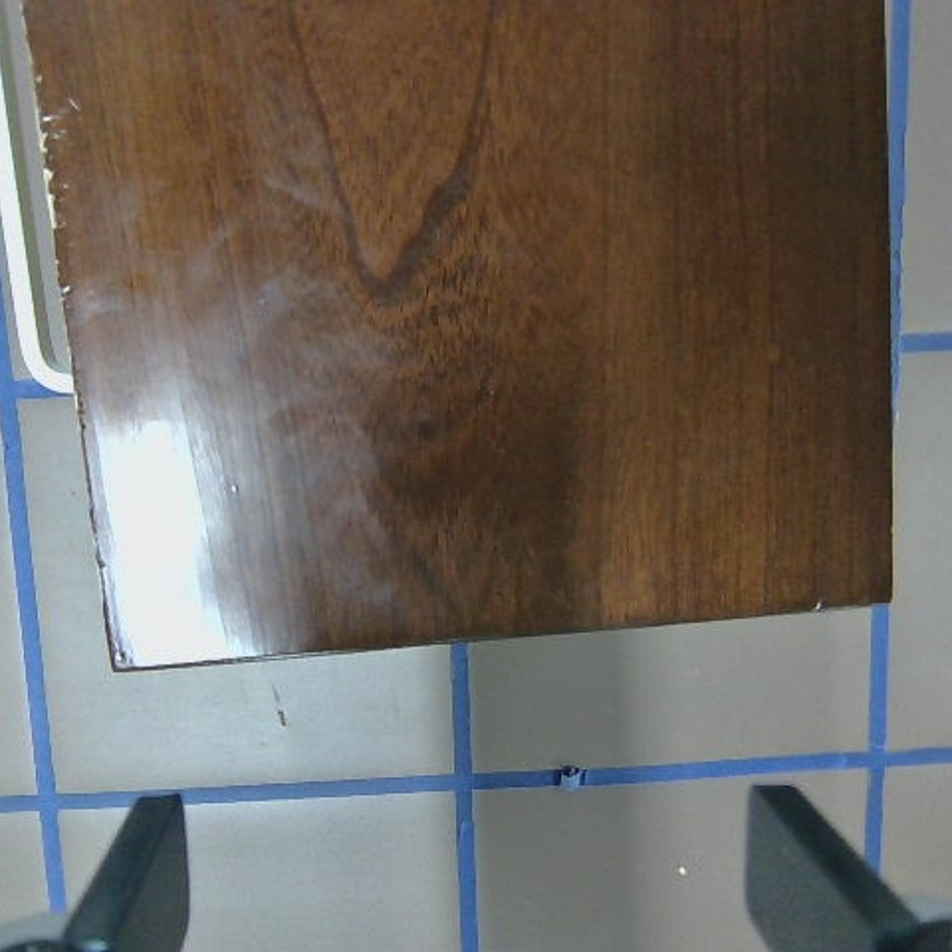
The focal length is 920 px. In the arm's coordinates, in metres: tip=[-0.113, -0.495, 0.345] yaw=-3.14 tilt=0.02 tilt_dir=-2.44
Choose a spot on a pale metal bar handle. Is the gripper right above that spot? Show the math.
Pale metal bar handle: at (32, 326)
Where the gripper would land: (423, 618)
Offset right in the picture: about -0.138 m
Offset up in the picture: about 0.098 m
Picture right, in the arm's axes = (cos(yaw), sin(yaw)) = (cos(-3.14), sin(-3.14)) = (-1.000, -0.002)
Picture up, in the arm's axes = (-sin(yaw), cos(yaw)) = (0.002, -1.000)
Move = offset right * picture right + offset up * picture up = -0.138 * (-1.000, -0.002) + 0.098 * (0.002, -1.000) = (0.138, -0.098) m
Goal = tip + move = (-0.113, -0.495) + (0.138, -0.098) = (0.025, -0.593) m
Distance to move = sqrt(0.138^2 + (-0.098)^2) = 0.169 m
Lined up (within 0.02 m)? 0.169 >= 0.02, so no
